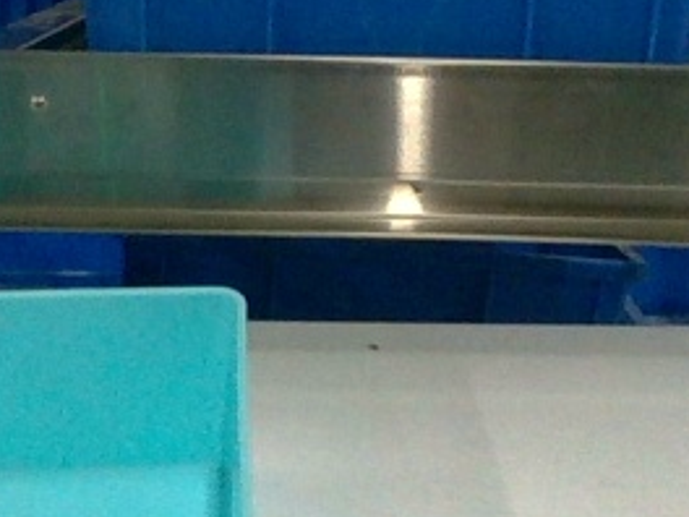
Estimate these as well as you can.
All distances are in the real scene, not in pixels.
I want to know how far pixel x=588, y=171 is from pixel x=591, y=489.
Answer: 7.1 inches
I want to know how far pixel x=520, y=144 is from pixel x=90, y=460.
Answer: 11.2 inches
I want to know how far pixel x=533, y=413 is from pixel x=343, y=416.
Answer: 4.2 inches
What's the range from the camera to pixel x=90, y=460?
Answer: 20.2 inches
